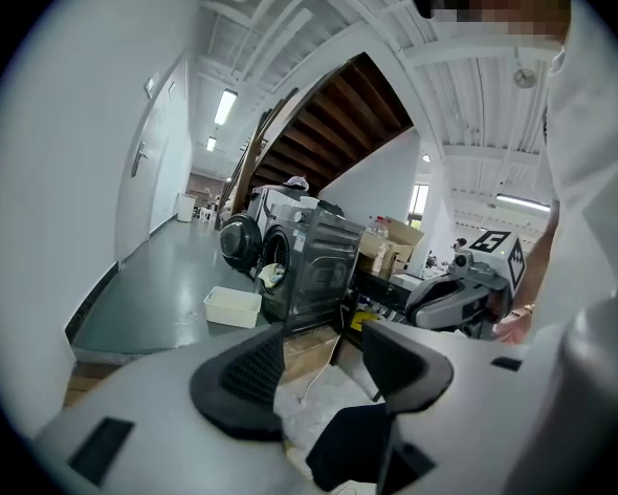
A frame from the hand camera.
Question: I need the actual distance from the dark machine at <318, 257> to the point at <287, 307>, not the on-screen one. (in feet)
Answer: 1.2

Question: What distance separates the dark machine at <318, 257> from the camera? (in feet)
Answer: 3.1

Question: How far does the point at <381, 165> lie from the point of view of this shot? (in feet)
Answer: 6.7

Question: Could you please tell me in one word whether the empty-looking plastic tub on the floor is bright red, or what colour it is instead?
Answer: Cream.

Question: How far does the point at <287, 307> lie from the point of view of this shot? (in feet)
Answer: 3.1

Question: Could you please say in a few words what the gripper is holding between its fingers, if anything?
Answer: Nothing, it's empty.

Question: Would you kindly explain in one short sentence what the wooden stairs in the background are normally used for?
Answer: They are used for walking up or down between floors.

